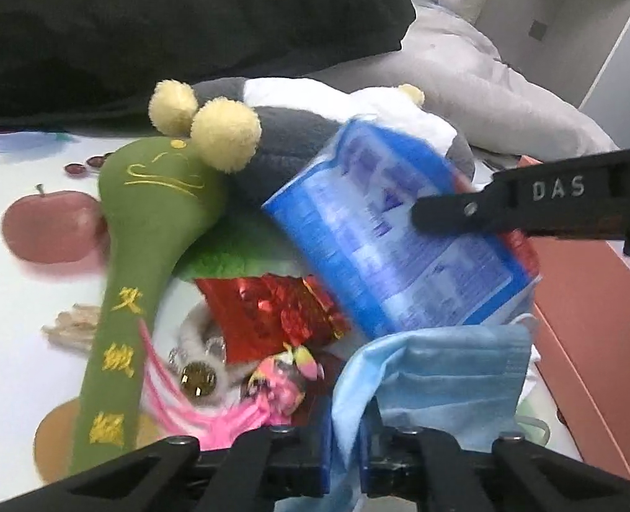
If I'm looking through this camera, how far away is the point at column 334, row 344?
[A] 52.9 centimetres
[B] 29.2 centimetres
=> B
Roughly how far is the point at column 74, row 198 from the point at column 14, row 439 in the actual scene?
[A] 12.5 centimetres
[B] 20.5 centimetres
[C] 33.7 centimetres
[D] 55.4 centimetres
=> B
Is distance camera to the point at column 398, row 74 smaller than 35 centimetres?
[A] Yes
[B] No
=> B
Range to the point at column 241, row 66?
[A] 44.9 centimetres
[B] 27.1 centimetres
=> A
Which one is less deep in the scene, the point at column 196, row 313 or the point at column 74, row 198?
[A] the point at column 196, row 313
[B] the point at column 74, row 198
=> A
am i right that the point at column 14, row 439 is further from camera than the point at column 265, row 186
[A] Yes
[B] No
=> B
